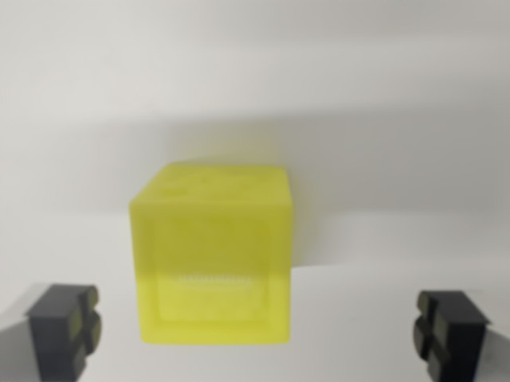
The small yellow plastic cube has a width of 2.2 inches.
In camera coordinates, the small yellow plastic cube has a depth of 5.5 inches.
